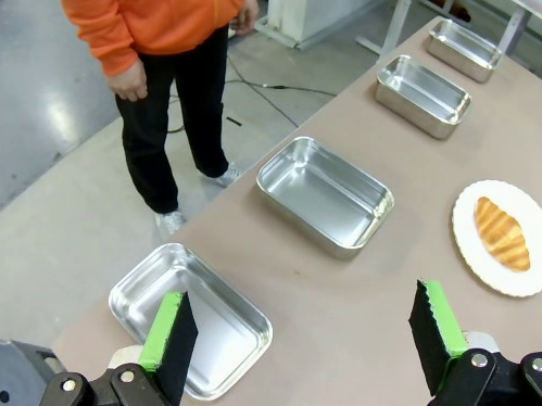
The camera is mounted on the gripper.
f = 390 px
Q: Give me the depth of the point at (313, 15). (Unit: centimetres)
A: Close to 208.7 cm.
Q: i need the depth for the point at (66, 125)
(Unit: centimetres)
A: Roughly 183.9 cm from the viewpoint.
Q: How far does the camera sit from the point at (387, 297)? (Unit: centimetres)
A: It's about 53.1 cm away.
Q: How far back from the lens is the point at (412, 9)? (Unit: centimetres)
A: The camera is 256.7 cm from the point at (412, 9).
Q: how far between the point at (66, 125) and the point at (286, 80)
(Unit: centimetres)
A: Just about 120.8 cm.
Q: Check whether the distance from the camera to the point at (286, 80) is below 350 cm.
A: yes
